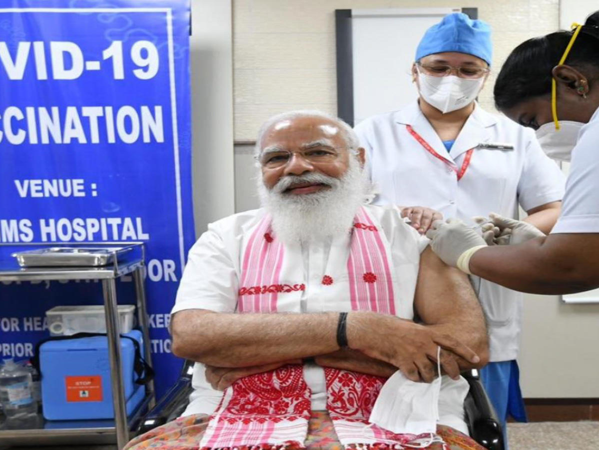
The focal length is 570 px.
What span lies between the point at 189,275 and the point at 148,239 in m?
1.09

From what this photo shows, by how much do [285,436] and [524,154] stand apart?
1316mm

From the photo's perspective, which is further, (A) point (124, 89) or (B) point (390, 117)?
(A) point (124, 89)

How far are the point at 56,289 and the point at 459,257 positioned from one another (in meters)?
2.12

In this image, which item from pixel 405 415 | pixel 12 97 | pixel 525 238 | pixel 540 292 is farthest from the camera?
pixel 12 97

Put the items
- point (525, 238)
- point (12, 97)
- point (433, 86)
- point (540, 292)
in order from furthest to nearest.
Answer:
point (12, 97) > point (433, 86) > point (525, 238) > point (540, 292)

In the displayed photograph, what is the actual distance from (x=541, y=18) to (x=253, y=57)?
1.47m

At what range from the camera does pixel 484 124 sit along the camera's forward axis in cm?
201

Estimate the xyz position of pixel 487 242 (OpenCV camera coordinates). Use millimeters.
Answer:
(555, 52, 1666)

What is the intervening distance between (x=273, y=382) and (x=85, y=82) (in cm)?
180

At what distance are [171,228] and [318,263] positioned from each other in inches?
47.2

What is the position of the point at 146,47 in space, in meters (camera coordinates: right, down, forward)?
(-0.70, -0.81, 2.62)

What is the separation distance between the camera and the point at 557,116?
1.29m

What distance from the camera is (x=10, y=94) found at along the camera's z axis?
8.62ft

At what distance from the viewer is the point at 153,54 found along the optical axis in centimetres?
262

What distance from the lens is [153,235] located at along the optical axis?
270cm

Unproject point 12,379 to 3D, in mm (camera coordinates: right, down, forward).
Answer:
(-1300, 700, 2606)

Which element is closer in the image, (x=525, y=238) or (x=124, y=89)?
(x=525, y=238)

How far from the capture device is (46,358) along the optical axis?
2.49 m

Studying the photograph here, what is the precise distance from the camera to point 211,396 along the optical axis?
1.61 metres

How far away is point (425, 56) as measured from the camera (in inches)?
77.1

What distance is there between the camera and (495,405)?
6.01ft

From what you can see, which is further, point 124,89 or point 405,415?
point 124,89
